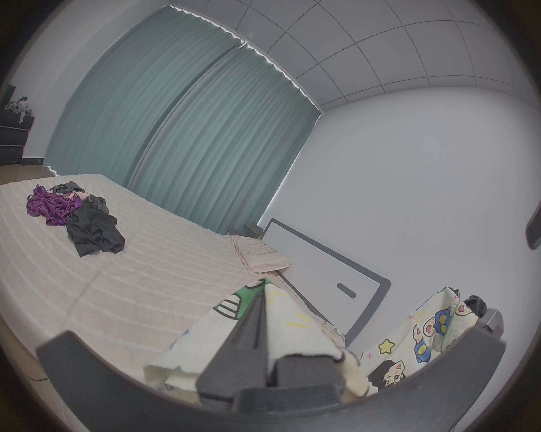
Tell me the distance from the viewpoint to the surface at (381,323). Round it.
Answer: 2 feet
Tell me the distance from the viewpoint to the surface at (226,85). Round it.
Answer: 5 feet
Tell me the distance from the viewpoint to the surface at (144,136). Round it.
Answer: 4 feet
